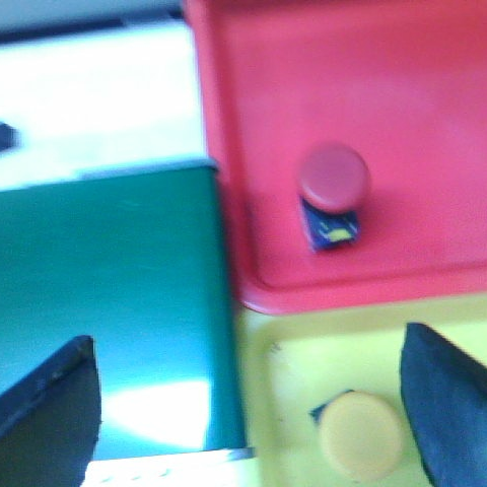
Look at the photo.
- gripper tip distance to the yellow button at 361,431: 0.138 m.
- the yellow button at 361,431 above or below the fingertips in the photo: Below.
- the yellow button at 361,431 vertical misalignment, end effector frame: Down 0.096 m.
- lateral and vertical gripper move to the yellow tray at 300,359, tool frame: Right 0.031 m and down 0.116 m.
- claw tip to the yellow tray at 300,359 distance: 0.208 m.
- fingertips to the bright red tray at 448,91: 0.319 m.
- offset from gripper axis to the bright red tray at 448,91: Right 0.144 m and up 0.038 m.
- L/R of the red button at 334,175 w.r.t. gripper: Right.
